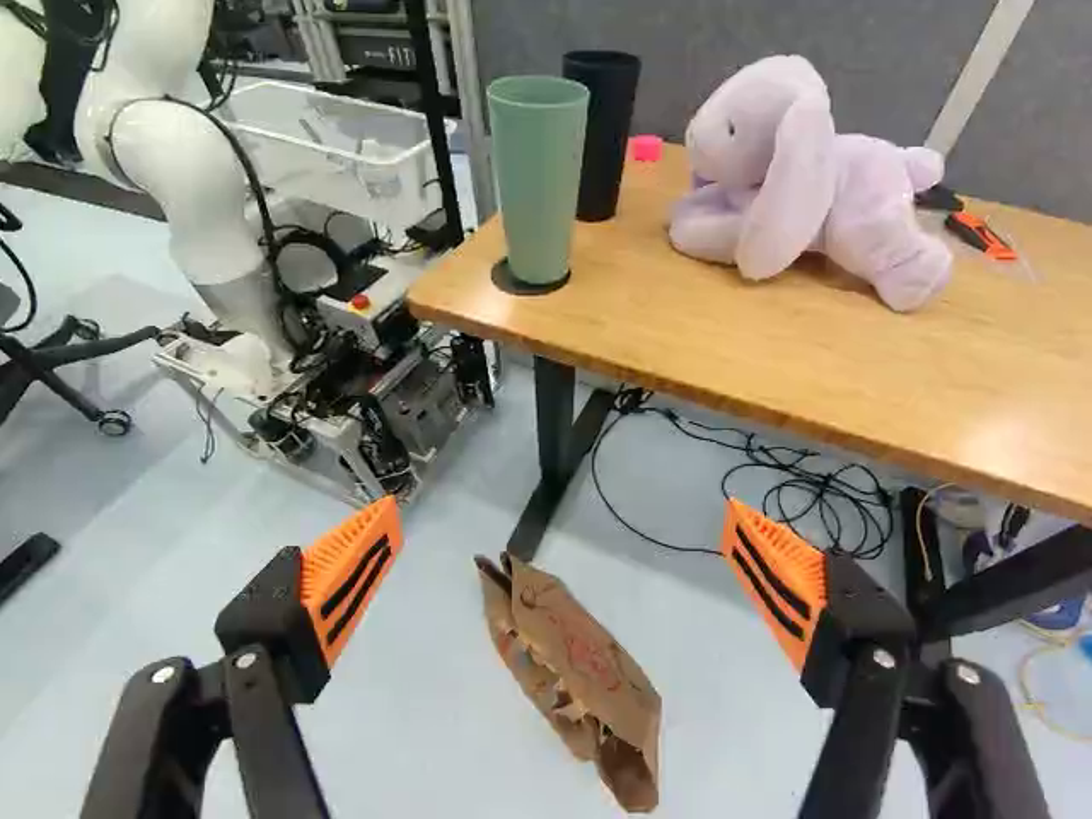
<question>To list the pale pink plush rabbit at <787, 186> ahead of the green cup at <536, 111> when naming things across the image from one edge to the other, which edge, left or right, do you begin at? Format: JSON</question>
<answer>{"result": "right"}</answer>
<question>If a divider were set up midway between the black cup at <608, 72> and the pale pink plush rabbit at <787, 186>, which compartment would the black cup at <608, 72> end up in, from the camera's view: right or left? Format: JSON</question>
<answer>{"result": "left"}</answer>
